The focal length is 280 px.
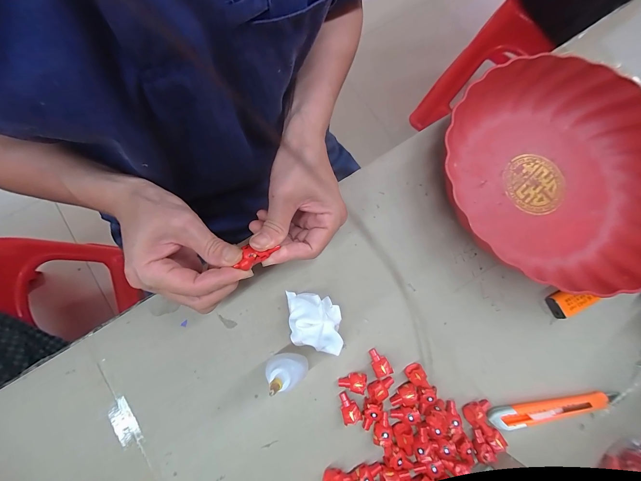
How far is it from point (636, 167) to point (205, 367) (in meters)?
0.486

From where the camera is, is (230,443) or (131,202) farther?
(230,443)

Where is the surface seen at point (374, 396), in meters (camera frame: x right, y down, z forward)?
(0.049, 0.141, 0.249)

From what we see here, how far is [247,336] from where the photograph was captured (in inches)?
10.41

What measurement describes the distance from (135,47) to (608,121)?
442 mm

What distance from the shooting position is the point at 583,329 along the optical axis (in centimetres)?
28.3

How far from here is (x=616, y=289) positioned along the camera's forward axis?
0.252m

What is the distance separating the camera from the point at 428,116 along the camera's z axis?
1071mm

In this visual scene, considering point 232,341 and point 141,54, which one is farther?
point 232,341

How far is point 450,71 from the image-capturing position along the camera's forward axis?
0.954 m

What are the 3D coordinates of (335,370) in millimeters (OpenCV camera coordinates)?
(14, 124, 263)

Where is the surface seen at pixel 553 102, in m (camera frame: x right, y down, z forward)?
(0.266, -0.157, 0.316)

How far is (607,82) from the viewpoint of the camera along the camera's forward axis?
0.289 m

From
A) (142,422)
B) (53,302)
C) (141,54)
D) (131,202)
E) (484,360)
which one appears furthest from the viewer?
(53,302)

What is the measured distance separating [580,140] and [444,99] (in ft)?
2.591

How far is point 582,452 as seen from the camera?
0.858 feet

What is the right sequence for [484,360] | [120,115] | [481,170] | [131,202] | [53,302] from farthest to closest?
[53,302]
[481,170]
[484,360]
[131,202]
[120,115]

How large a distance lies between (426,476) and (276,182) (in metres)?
0.281

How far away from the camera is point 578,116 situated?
1.028 feet

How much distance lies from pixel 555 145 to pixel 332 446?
40.8 cm

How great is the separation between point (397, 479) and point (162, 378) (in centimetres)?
22.4

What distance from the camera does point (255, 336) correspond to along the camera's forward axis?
26.5 cm

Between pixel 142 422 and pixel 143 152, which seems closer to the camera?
pixel 143 152
